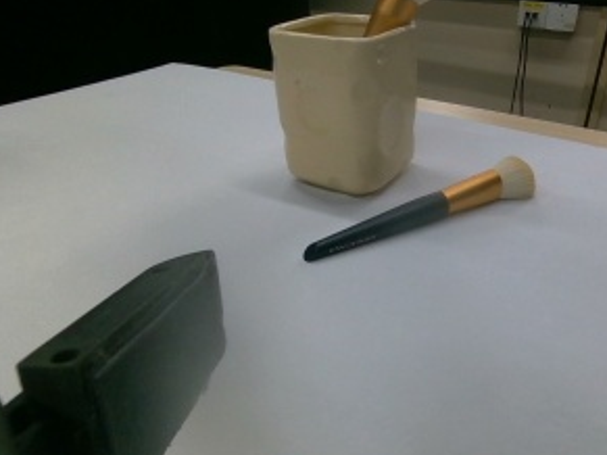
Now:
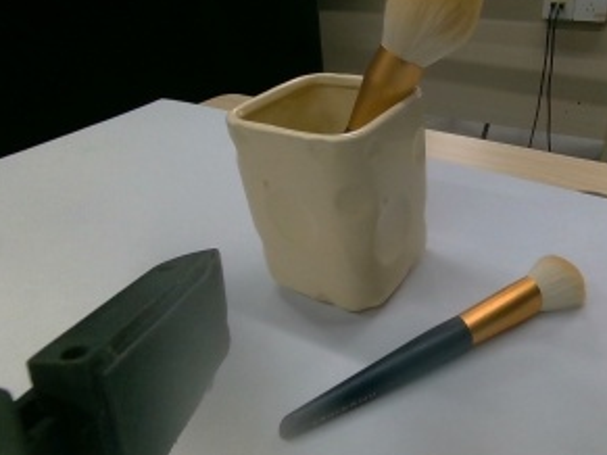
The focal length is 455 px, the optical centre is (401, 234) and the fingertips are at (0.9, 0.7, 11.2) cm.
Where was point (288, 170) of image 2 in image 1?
[317, 67]
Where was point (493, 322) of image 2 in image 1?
[465, 198]
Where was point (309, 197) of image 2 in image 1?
[332, 89]
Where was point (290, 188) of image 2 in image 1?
[317, 83]
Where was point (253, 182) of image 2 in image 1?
[286, 83]
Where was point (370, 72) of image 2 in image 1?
[377, 6]
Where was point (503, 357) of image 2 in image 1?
[473, 223]
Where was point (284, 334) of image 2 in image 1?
[301, 209]
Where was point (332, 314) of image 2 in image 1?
[339, 198]
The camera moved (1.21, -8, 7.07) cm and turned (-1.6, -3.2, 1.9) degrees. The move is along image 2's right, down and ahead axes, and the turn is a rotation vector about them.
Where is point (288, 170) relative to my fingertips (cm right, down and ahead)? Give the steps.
In image 1: (317, 67)
Lens distortion: small
Corrected for the turn = (317, 67) rotated by (1.6, 3.2, -1.9) degrees = (337, 56)
Disparity in y = 56 − 170 = -114 px
Pixels from centre = 56 − 234 = -178 px
Depth = (focal length × move down − pixels from centre × move ahead) ÷ disparity = (455 × (-8) − (-178) × 7.07) ÷ (-114) = (-3640 − (-1258.46)) ÷ (-114) = -2381.54 ÷ (-114) = 20.9 cm
Right of the camera = (x − centre x) × depth ÷ focal length = (288 − 401) × 20.9 ÷ 455 = -5.2 cm
Down from the camera = (y − centre y) × depth ÷ focal length = (170 − 234) × 20.9 ÷ 455 = -2.9 cm
Offset = (right, down, depth) − fingertips = (-5.2, -2.9, 20.9) − (0.9, 0.7, 11.2) = (-6.1, -3.6, 9.7) cm
If I closed now, would that point be between the fingertips? no
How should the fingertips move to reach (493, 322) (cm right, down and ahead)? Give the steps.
In image 1: (465, 198)
Lens distortion: small
Corrected for the turn = (465, 198) rotated by (1.6, 3.2, -1.9) degrees = (490, 182)
Disparity in y = 182 − 322 = -140 px
Pixels from centre = 182 − 234 = -52 px
Depth = (focal length × move down − pixels from centre × move ahead) ÷ disparity = (455 × (-8) − (-52) × 7.07) ÷ (-140) = (-3640 − (-367.64)) ÷ (-140) = -3272.36 ÷ (-140) = 23.4 cm
Right of the camera = (x − centre x) × depth ÷ focal length = (493 − 401) × 23.4 ÷ 455 = 4.7 cm
Down from the camera = (y − centre y) × depth ÷ focal length = (322 − 234) × 23.4 ÷ 455 = 4.5 cm
Offset = (right, down, depth) − fingertips = (4.7, 4.5, 23.4) − (0.9, 0.7, 11.2) = (3.8, 3.8, 12.2) cm
If I closed now, would that point be between the fingertips? no
